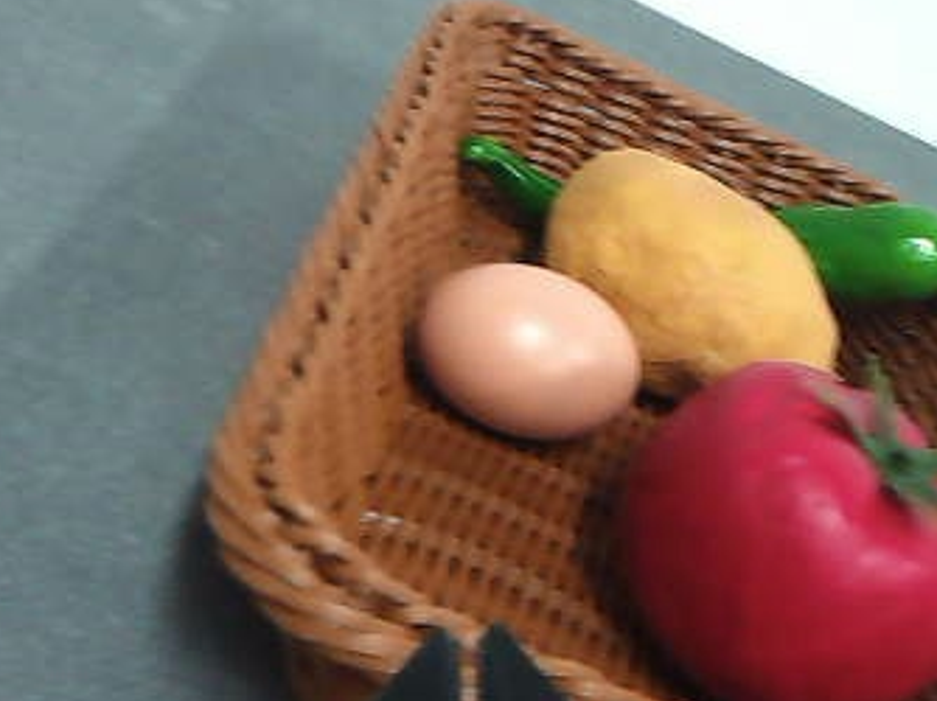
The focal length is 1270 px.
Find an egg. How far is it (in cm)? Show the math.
Location: (526, 351)
Opposite edges: (422, 301), (630, 405)
Size in pixels = √((630 − 422)² + (405 − 301)²) = 233 px
Physical size ≈ 6.0 cm
Distance from the camera = focal length × physical size / size in pixels = 1270 × 6.0 / 233 = 32.7 cm
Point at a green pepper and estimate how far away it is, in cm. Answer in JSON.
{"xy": [871, 248], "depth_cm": 39.8}
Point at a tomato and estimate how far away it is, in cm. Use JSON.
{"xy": [806, 548], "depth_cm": 25.2}
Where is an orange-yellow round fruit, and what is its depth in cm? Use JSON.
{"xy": [688, 267], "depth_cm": 34.4}
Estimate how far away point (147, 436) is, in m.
0.293
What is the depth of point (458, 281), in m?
0.319
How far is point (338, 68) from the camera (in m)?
0.483
